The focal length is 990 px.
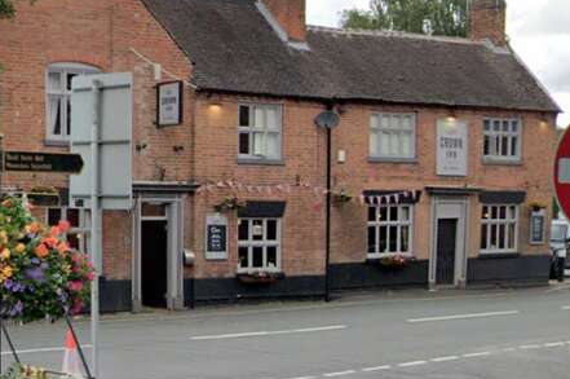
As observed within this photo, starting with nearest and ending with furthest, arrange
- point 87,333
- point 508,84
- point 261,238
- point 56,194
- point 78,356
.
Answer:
point 56,194, point 78,356, point 87,333, point 261,238, point 508,84

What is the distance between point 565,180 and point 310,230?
20622mm

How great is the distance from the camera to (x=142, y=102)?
2330 cm

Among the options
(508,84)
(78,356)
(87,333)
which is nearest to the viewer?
(78,356)

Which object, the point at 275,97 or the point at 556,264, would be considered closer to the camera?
the point at 275,97

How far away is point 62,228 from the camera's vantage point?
22.3ft

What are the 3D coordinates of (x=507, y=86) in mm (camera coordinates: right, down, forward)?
(7169, -3336, 32049)

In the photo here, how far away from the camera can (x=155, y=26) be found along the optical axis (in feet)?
77.6

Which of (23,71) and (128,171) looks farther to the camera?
(23,71)

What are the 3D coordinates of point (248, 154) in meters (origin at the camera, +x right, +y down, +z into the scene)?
(-0.93, -0.90, 25.43)

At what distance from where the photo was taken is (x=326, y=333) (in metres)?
18.8

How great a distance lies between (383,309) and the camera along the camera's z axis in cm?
2383

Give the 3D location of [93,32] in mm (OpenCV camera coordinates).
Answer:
(-4364, -3567, 22441)

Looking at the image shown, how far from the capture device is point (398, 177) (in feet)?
93.0

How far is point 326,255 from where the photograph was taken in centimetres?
2676

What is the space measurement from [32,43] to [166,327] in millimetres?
6963

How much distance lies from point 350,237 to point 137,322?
27.5 ft

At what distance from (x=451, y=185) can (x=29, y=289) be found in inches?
948

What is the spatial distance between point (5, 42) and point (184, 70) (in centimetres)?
460

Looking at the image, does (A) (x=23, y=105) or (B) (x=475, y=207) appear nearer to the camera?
(A) (x=23, y=105)

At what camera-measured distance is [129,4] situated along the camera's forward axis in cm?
2311

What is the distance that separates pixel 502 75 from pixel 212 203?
12712 mm

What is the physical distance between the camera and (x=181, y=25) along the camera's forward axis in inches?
1025
